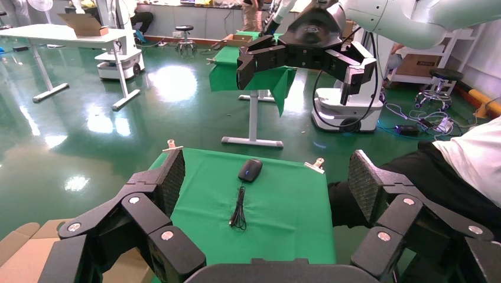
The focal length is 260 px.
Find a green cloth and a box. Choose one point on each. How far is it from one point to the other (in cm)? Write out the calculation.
Green cloth: at (273, 79), depth ~ 169.9 cm
Box: at (416, 66), depth ~ 352.0 cm
Gap across the image ~ 223.7 cm
Depth gap = 352.0 - 169.9 = 182.1 cm
Distance = sqrt(gap across the image**2 + depth gap**2) = sqrt(223.7**2 + 182.1**2) = 288.4 cm
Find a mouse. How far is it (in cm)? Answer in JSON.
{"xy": [253, 165], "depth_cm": 85.2}
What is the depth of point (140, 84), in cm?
359.6
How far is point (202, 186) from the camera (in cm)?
79.5
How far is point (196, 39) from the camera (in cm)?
539.1
